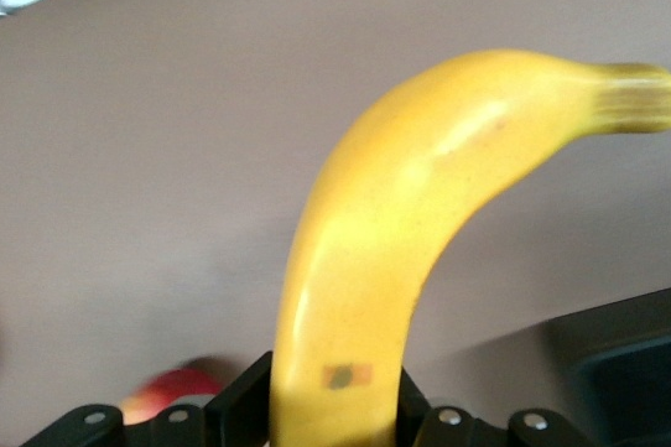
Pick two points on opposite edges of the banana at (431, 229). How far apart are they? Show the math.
Actual span ≈ 12.2 cm
Edges: (271, 436), (563, 61)
Apparent span = √((563 − 271)² + (436 − 61)²) = 475 px
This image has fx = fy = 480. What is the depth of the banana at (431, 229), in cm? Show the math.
Distance from the camera = focal length × actual span / apparent span = 480 × 12.2 / 475 = 12.3 cm
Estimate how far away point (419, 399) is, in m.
0.138
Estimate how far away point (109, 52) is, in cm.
37.1
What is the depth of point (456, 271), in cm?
34.2
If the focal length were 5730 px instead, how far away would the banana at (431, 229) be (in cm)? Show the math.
Distance from the camera = focal length × actual span / apparent span = 5730 × 12.2 / 475 = 147.2 cm
